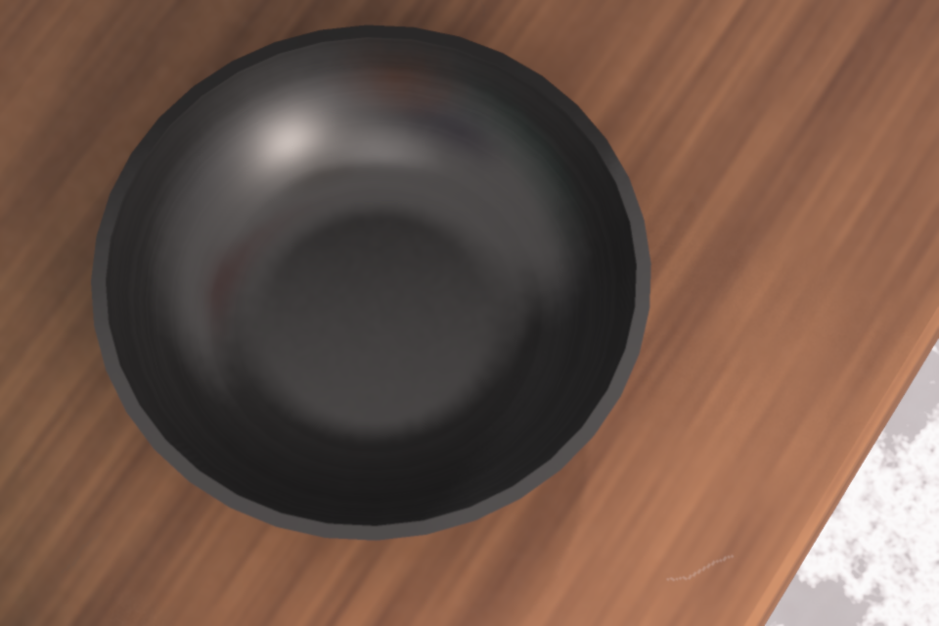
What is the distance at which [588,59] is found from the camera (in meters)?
0.602

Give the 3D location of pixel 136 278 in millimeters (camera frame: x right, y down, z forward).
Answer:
(-70, -7, 561)

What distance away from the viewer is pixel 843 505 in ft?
4.531

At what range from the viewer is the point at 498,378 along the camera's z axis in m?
0.569

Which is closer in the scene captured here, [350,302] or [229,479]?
[229,479]

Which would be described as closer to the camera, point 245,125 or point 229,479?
point 229,479

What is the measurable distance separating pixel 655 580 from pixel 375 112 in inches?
4.67

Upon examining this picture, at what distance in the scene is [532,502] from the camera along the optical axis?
563mm

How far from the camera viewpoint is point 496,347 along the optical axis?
0.572 metres

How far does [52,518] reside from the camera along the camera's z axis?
562 mm

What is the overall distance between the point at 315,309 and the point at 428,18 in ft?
0.253

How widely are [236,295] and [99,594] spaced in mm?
71

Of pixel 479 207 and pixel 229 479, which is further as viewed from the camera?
pixel 479 207

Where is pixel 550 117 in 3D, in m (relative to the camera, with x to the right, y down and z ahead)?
(0.017, -0.042, 0.569)

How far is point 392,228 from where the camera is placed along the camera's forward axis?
58.2cm

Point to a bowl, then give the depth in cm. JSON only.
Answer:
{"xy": [371, 283], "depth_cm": 57.7}

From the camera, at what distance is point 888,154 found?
0.593 metres
